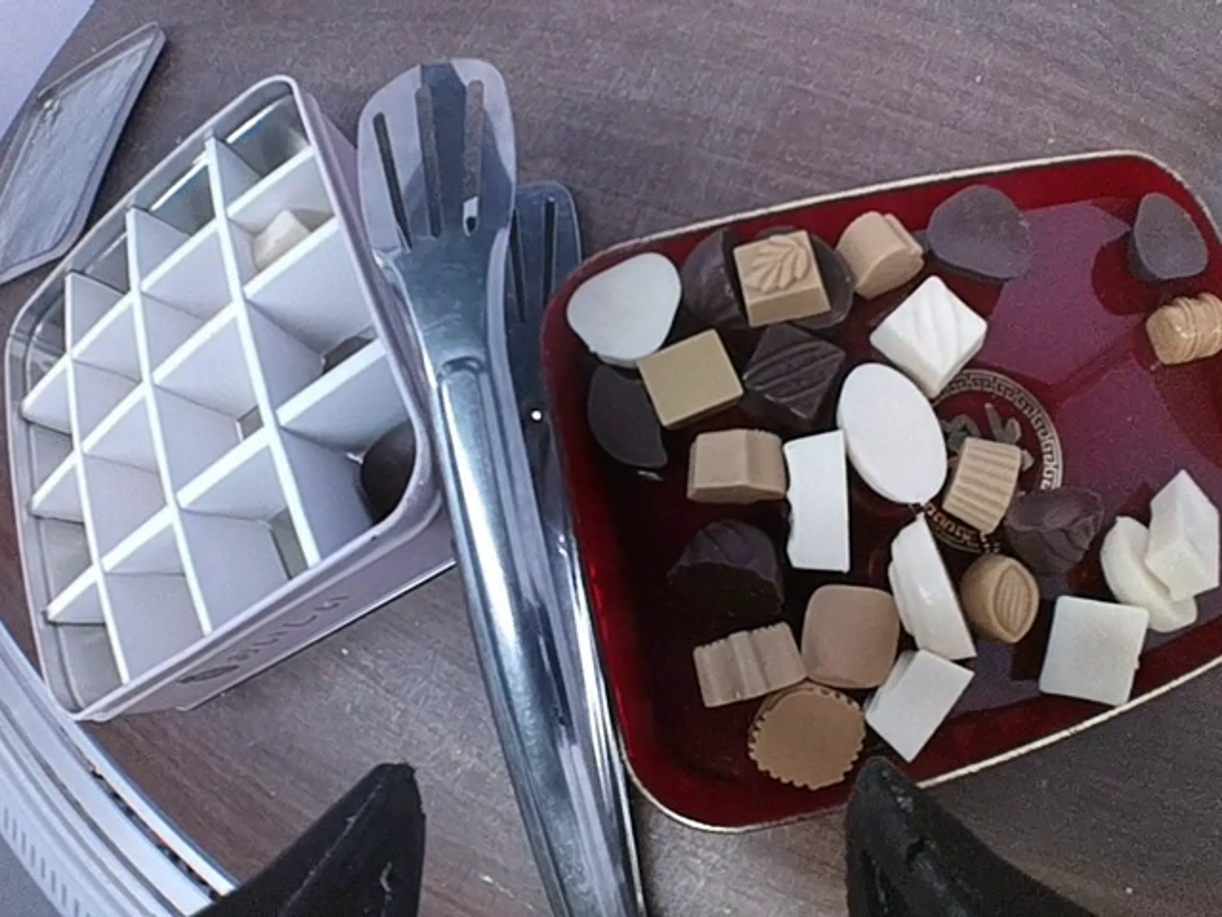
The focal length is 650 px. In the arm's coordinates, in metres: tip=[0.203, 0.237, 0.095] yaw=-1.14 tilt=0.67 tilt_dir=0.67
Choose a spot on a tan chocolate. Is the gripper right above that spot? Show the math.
Tan chocolate: at (690, 377)
Going straight down, the gripper lands at: (684, 716)
Gap right in the picture ≈ 0.006 m
Gap up in the picture ≈ 0.091 m
Picture right, in the arm's axes = (cos(yaw), sin(yaw)) = (cos(-1.14), sin(-1.14)) = (0.418, -0.909)
Picture up, in the arm's axes = (-sin(yaw), cos(yaw)) = (0.909, 0.418)
Move = gap right × picture right + gap up × picture up = 0.006 × (0.418, -0.909) + 0.091 × (0.909, 0.418) = (0.085, 0.033) m
New position = tip + move = (0.203, 0.237) + (0.085, 0.033) = (0.288, 0.270) m
Length of the move = √(0.085² + 0.033²) = 0.091 m
Lined up (within 0.02 m)? 0.091 ≥ 0.02, so no
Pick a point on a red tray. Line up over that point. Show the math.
Red tray: at (1066, 344)
Going straight down, the gripper lands at: (684, 716)
Gap right in the picture ≈ 0.129 m
Gap up in the picture ≈ 0.103 m
Picture right, in the arm's axes = (cos(yaw), sin(yaw)) = (cos(-1.14), sin(-1.14)) = (0.418, -0.909)
Picture up, in the arm's axes = (-sin(yaw), cos(yaw)) = (0.909, 0.418)
Move = gap right × picture right + gap up × picture up = 0.129 × (0.418, -0.909) + 0.103 × (0.909, 0.418) = (0.148, -0.074) m
New position = tip + move = (0.203, 0.237) + (0.148, -0.074) = (0.351, 0.163) m
Length of the move = √(0.148² + (-0.074)²) = 0.165 m
Already lined up (within 0.02 m)? 0.165 ≥ 0.02, so no
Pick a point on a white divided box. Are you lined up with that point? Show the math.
White divided box: at (201, 400)
Going straight down, the gripper lands at: (684, 716)
Gap right in the picture ≈ -0.161 m
Gap up in the picture ≈ 0.098 m
Picture right, in the arm's axes = (cos(yaw), sin(yaw)) = (cos(-1.14), sin(-1.14)) = (0.418, -0.909)
Picture up, in the arm's axes = (-sin(yaw), cos(yaw)) = (0.909, 0.418)
Move = gap right × picture right + gap up × picture up = -0.161 × (0.418, -0.909) + 0.098 × (0.909, 0.418) = (0.022, 0.187) m
New position = tip + move = (0.203, 0.237) + (0.022, 0.187) = (0.225, 0.424) m
Length of the move = √(0.022² + 0.187²) = 0.188 m
Lined up (within 0.02 m)? 0.188 ≥ 0.02, so no
